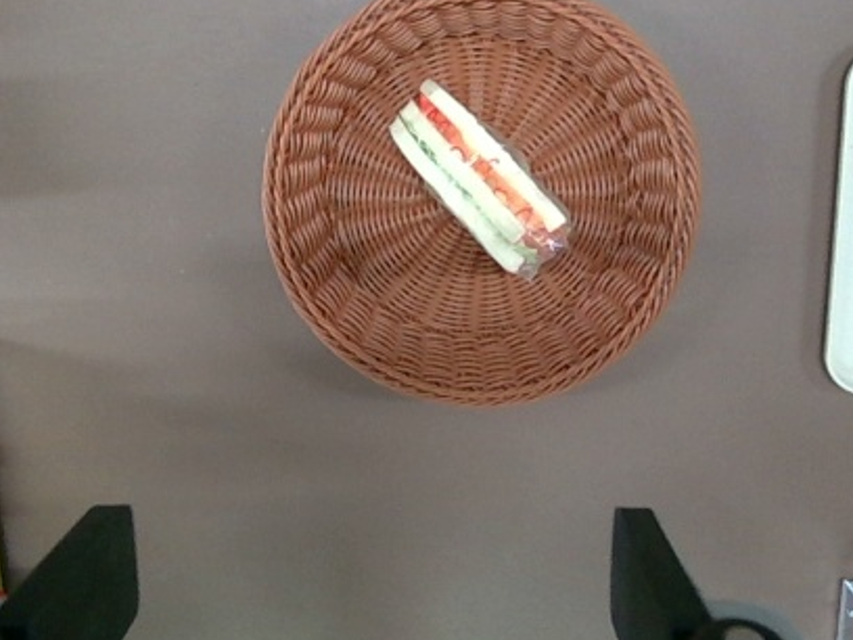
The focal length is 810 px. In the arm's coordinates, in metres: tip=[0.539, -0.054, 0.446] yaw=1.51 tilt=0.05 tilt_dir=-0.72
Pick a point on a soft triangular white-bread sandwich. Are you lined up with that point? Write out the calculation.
Soft triangular white-bread sandwich: pixel (477, 178)
Where the gripper would land: (436, 212)
Error right in the image: about 0.028 m
Error up in the image: about 0.033 m
Image right, in the arm's axes = (cos(yaw), sin(yaw)) = (cos(1.51), sin(1.51)) = (0.061, 0.998)
Image up, in the arm's axes = (-sin(yaw), cos(yaw)) = (-0.998, 0.061)
Move = error right * image right + error up * image up = 0.028 * (0.061, 0.998) + 0.033 * (-0.998, 0.061) = (-0.031, 0.030) m
Target = tip + move = (0.539, -0.054) + (-0.031, 0.030) = (0.508, -0.024) m
Length of the move = sqrt((-0.031)^2 + 0.030^2) = 0.043 m
Lined up (within 0.02 m)? 0.043 >= 0.02, so no
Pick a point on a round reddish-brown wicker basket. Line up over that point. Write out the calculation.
Round reddish-brown wicker basket: pixel (333, 270)
Where the gripper would land: (436, 212)
Error right in the image: about -0.075 m
Error up in the image: about -0.041 m
Image right, in the arm's axes = (cos(yaw), sin(yaw)) = (cos(1.51), sin(1.51)) = (0.061, 0.998)
Image up, in the arm's axes = (-sin(yaw), cos(yaw)) = (-0.998, 0.061)
Move = error right * image right + error up * image up = -0.075 * (0.061, 0.998) + (-0.041) * (-0.998, 0.061) = (0.036, -0.077) m
Target = tip + move = (0.539, -0.054) + (0.036, -0.077) = (0.575, -0.131) m
Length of the move = sqrt(0.036^2 + (-0.077)^2) = 0.085 m
Lined up before moving (within 0.02 m)? 0.085 >= 0.02, so no
